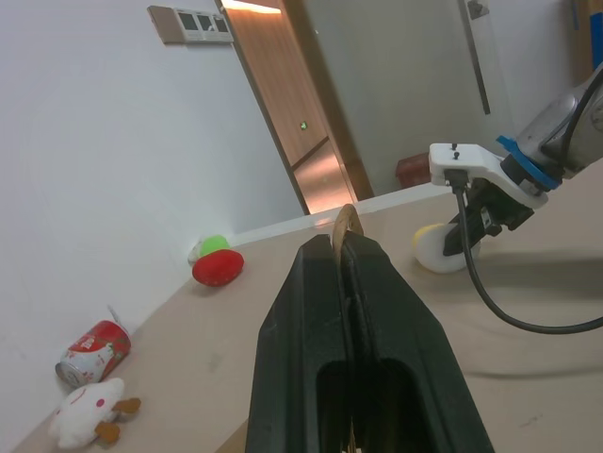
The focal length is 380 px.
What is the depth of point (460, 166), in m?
0.329
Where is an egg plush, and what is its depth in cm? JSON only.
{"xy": [85, 417], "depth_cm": 40.8}
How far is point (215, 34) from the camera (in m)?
1.017
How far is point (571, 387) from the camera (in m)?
0.256
